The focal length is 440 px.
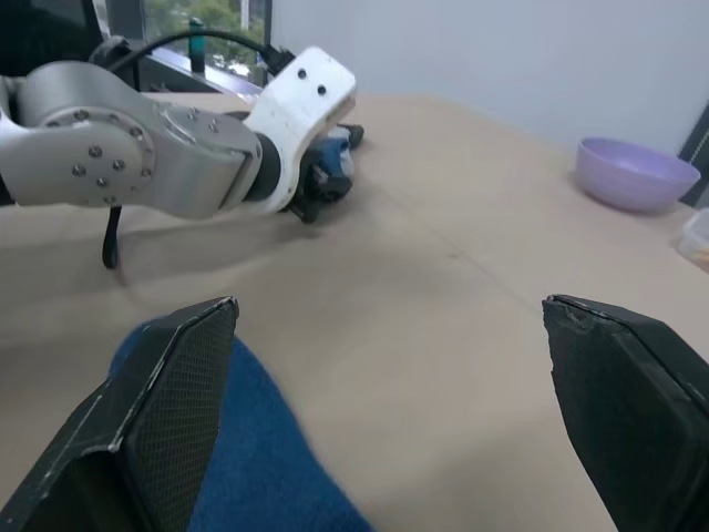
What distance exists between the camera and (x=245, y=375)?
21.0 centimetres

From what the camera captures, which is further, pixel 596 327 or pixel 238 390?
pixel 238 390

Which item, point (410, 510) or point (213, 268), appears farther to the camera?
point (213, 268)

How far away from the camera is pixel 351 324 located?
0.262m

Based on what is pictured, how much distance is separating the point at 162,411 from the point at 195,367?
0.013 meters

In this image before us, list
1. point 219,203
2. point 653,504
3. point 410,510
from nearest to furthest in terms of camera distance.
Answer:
point 653,504 → point 410,510 → point 219,203

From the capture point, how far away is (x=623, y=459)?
6.9cm

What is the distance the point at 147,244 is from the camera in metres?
0.302

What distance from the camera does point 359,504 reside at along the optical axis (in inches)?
6.94

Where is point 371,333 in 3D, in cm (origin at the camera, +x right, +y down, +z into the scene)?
(1.4, 3.9, 25.9)

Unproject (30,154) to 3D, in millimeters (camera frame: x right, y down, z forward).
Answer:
(-133, -47, 181)

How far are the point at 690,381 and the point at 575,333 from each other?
0.023 m

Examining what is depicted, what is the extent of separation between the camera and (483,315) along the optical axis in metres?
0.288

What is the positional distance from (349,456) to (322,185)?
0.202 metres

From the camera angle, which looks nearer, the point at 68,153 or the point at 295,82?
the point at 68,153

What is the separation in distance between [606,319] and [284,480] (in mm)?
146

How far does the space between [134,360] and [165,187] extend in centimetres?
18.2

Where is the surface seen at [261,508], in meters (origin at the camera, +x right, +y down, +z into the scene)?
(-0.033, 0.093, 0.167)

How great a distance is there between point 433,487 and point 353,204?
25.9cm

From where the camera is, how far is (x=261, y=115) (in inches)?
11.34

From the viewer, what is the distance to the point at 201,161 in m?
0.228

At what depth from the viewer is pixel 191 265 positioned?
0.949ft

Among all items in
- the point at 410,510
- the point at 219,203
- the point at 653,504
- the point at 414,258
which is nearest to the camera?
the point at 653,504
